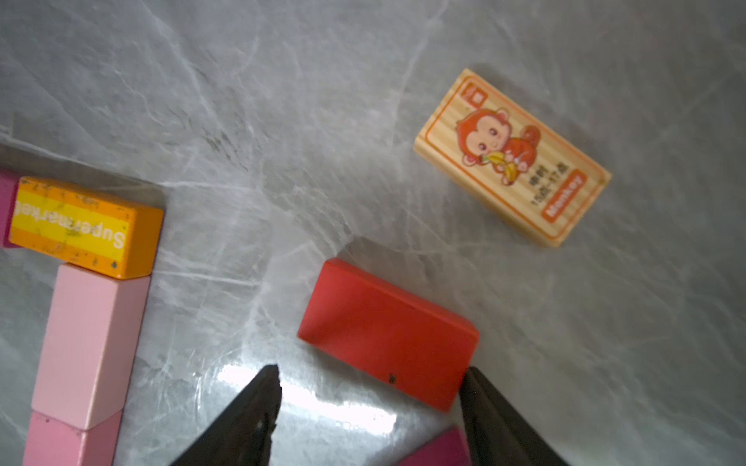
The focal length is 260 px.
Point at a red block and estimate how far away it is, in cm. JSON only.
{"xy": [394, 335], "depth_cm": 9.3}
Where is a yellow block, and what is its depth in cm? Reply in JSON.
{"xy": [97, 230], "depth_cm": 10.8}
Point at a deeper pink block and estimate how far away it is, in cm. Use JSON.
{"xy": [447, 450], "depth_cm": 10.1}
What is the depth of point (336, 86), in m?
0.112
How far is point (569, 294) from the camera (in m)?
0.101
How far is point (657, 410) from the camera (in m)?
0.097
